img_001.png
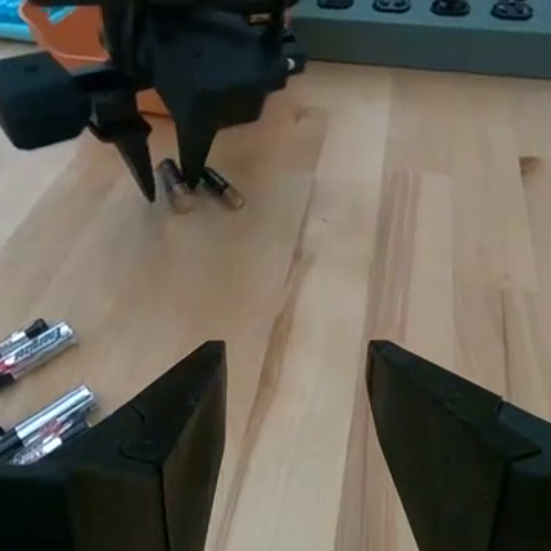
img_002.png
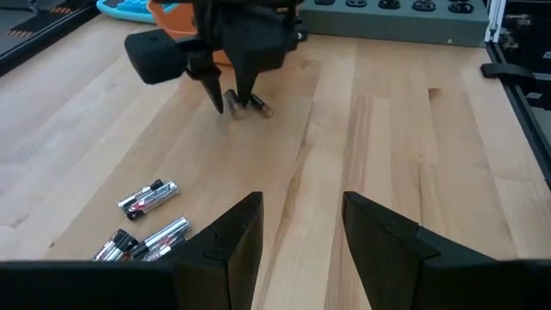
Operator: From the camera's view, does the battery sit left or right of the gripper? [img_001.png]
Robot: left
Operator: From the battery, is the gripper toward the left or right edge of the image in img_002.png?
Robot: right
